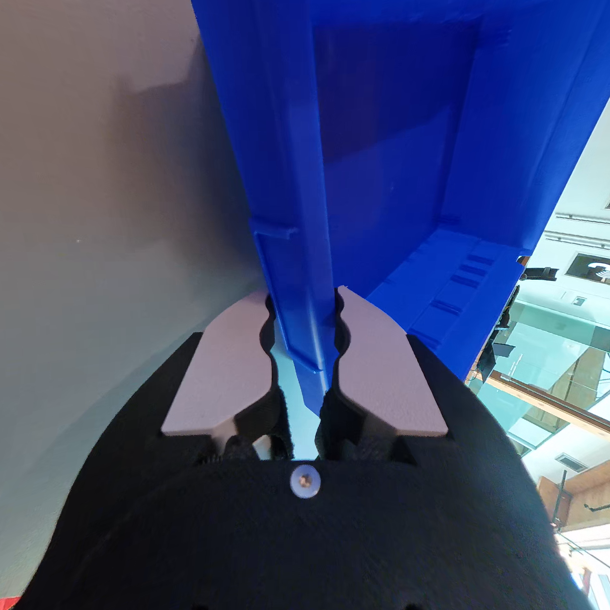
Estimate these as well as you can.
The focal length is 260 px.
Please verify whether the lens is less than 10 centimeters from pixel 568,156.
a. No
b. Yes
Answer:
a
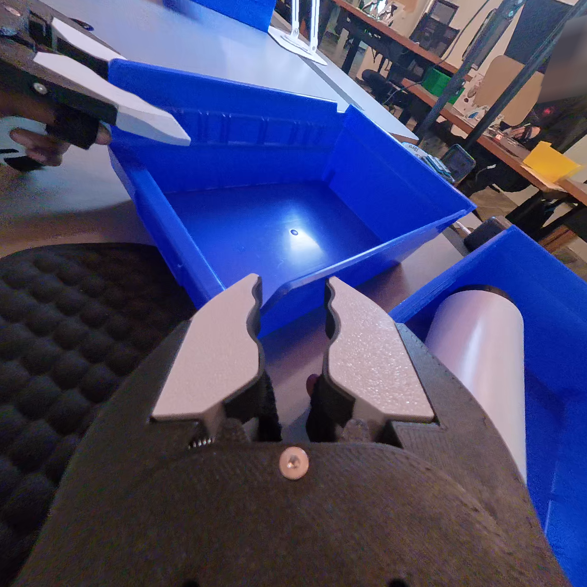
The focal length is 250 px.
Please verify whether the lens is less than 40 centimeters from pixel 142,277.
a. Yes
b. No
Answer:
a
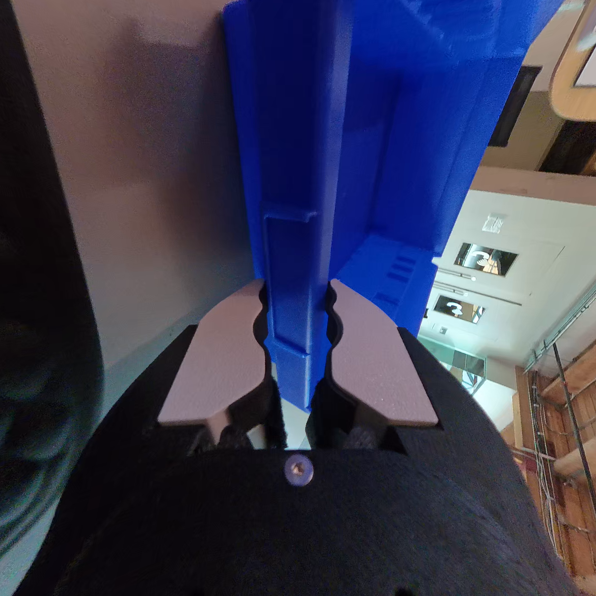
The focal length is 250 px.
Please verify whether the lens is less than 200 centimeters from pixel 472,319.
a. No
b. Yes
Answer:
a
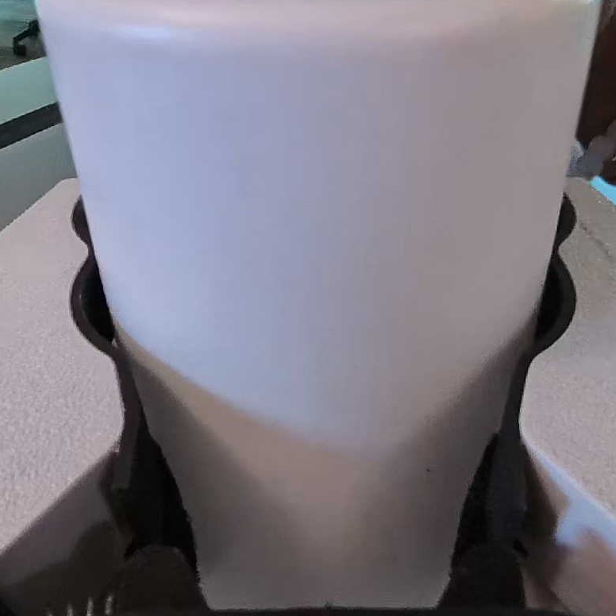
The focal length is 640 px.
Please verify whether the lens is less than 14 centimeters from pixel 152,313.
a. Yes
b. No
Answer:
a
